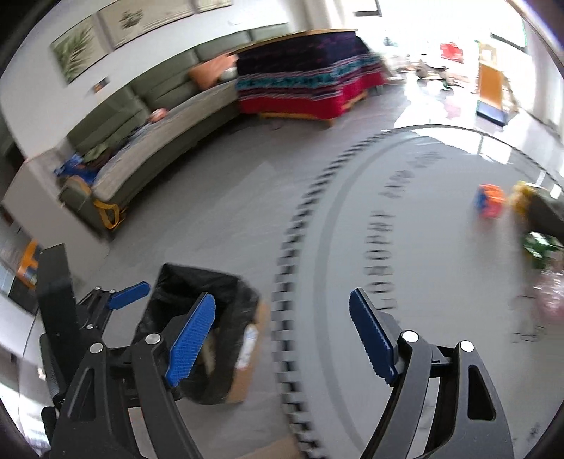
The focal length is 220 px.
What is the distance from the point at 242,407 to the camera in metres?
0.49

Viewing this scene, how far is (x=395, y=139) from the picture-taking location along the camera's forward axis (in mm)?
377

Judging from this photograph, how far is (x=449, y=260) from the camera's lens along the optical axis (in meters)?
0.21

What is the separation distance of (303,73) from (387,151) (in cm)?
104.1

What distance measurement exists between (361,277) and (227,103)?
1673 millimetres

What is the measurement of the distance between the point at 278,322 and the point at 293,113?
146.3cm

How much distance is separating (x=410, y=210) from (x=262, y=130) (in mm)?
1494

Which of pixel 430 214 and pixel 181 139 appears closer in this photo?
pixel 430 214

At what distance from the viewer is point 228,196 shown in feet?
3.64

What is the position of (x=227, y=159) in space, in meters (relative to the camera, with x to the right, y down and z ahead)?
(-0.373, -0.540, 1.368)

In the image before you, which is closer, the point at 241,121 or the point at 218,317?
the point at 218,317

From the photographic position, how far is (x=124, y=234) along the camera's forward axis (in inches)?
48.94

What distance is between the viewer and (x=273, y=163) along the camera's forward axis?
117.7cm

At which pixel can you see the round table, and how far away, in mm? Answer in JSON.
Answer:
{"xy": [440, 247], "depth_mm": 225}

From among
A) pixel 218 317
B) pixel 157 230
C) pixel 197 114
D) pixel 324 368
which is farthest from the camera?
pixel 197 114

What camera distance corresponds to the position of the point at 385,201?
292mm

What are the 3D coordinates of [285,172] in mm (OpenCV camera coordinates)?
(13, -349, 1100)

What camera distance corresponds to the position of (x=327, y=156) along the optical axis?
1.09m
